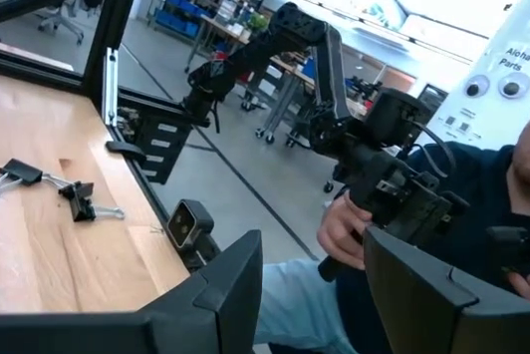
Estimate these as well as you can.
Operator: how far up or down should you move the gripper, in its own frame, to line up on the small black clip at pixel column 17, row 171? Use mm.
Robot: Move 51 mm down.
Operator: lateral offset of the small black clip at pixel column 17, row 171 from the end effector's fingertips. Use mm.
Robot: Looks like 297 mm to the left.
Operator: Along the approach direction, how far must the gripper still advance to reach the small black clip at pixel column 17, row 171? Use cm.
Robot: Looks like 23 cm.
